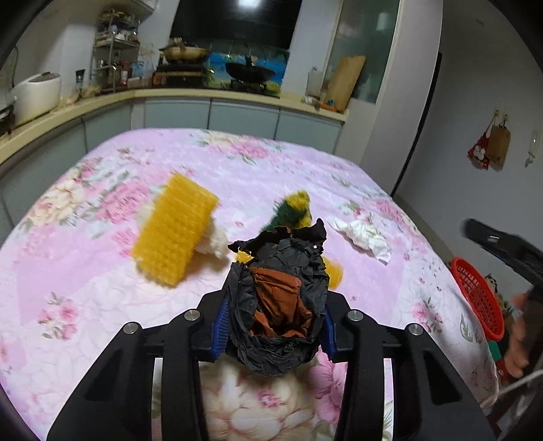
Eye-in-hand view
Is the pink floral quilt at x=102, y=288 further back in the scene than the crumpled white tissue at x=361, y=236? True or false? false
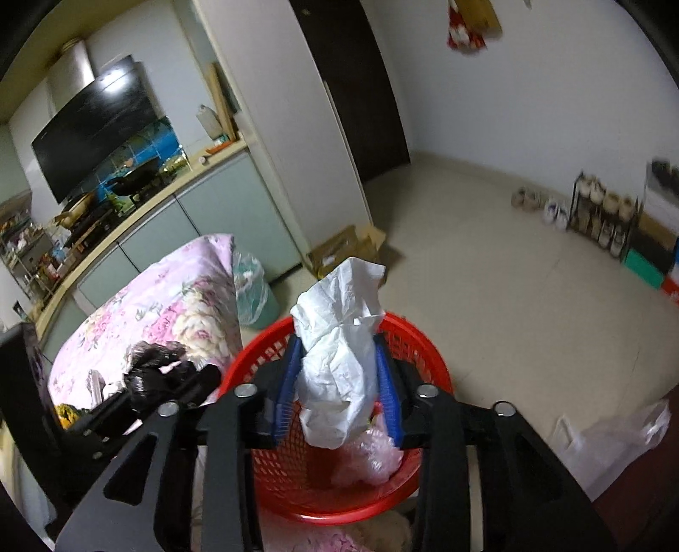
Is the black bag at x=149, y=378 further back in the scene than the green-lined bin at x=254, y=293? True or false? false
